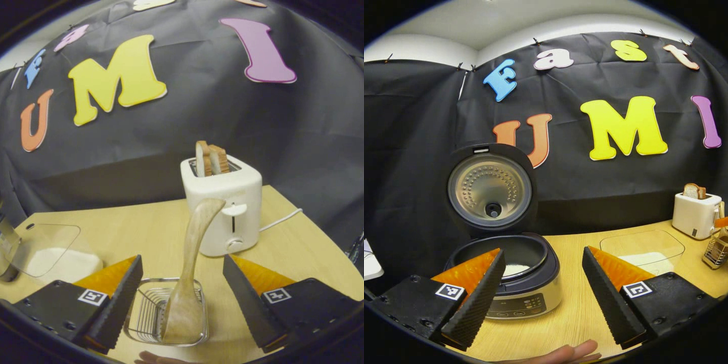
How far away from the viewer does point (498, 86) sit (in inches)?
28.68

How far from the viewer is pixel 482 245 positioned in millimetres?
312

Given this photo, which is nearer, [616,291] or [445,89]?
[616,291]

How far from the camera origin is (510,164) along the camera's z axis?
0.32 m

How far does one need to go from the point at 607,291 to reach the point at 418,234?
2.929 ft

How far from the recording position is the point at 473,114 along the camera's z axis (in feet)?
2.53

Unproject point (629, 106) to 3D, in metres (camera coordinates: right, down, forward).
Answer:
(0.329, -0.343, 0.505)

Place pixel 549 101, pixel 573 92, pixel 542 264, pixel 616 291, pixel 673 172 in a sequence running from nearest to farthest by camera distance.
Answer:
pixel 616 291
pixel 542 264
pixel 673 172
pixel 573 92
pixel 549 101

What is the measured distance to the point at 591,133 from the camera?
583 mm

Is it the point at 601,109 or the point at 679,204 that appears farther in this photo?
the point at 601,109

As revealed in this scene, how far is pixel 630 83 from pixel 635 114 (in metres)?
0.18

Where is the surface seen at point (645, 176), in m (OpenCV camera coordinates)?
(0.377, -0.026, 0.525)

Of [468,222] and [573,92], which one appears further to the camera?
[573,92]

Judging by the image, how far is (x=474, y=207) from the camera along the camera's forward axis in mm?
334

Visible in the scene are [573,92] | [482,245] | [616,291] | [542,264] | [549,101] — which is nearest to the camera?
[616,291]

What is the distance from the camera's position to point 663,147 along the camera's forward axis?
479mm

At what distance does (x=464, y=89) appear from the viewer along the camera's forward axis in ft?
2.61

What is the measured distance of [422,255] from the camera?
0.57 meters

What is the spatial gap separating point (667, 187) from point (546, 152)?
0.53 m

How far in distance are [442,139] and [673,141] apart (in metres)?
1.10

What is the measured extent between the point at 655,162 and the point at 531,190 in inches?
19.08

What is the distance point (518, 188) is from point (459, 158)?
14.7 centimetres

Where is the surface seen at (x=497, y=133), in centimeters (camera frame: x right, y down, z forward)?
(-23.1, -26.4, 72.1)
